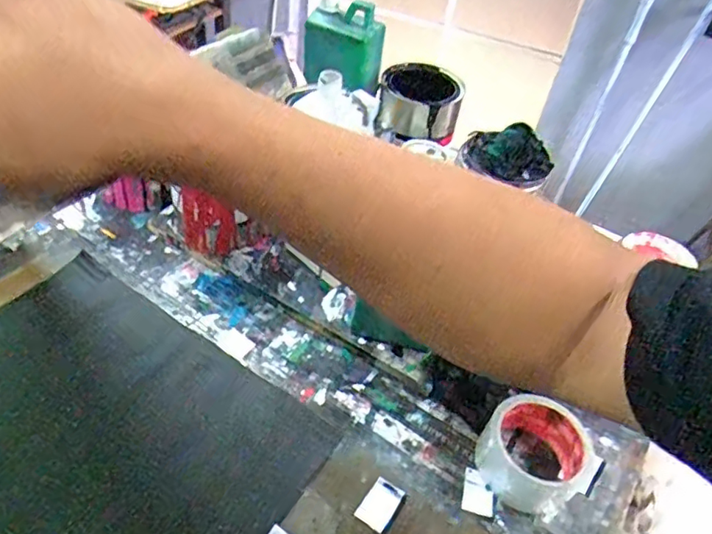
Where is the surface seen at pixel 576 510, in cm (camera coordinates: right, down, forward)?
(19.8, 22.0, 52.1)

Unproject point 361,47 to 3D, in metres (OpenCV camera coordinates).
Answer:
(0.006, -0.276, 0.721)

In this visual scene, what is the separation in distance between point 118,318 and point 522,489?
17.27 inches

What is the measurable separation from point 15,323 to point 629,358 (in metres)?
0.573

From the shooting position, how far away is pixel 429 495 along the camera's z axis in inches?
20.20

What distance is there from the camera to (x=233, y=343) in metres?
0.604

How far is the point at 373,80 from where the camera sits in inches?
29.70

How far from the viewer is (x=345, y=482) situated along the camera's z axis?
511mm

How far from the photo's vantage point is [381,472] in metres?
0.522

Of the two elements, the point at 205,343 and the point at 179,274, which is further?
the point at 179,274

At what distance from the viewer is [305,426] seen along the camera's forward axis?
54.6cm

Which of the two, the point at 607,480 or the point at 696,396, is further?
the point at 607,480

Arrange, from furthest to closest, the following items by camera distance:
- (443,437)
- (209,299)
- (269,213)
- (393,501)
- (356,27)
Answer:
(356,27) → (209,299) → (443,437) → (393,501) → (269,213)

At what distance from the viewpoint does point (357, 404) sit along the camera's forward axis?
0.568 meters

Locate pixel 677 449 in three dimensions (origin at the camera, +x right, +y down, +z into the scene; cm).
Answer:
(15.4, 8.7, 27.7)

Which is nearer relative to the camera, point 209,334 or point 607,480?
point 607,480

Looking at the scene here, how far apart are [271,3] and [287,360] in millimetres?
1829

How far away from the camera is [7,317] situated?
0.587 metres

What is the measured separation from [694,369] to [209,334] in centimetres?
46.2

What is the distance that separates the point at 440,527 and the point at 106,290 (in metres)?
0.419

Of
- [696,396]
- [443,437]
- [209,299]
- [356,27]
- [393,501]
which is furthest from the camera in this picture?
[356,27]

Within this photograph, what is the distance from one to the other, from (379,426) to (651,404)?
1.037 feet

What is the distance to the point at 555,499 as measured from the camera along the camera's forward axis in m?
0.519
